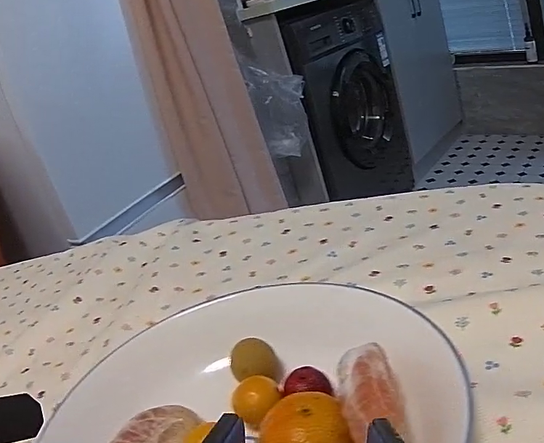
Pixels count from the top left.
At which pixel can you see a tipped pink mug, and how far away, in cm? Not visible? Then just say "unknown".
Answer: unknown
Give the pixel coordinates of a white plate. Not visible? Then just say "unknown".
Answer: <157, 350>
Give the depth of the green-yellow fruit at <256, 357> relative to the camera. A rough figure will do. Not visible? Then just say "unknown".
Answer: 28cm
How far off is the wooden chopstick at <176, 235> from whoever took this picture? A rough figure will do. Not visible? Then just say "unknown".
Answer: unknown
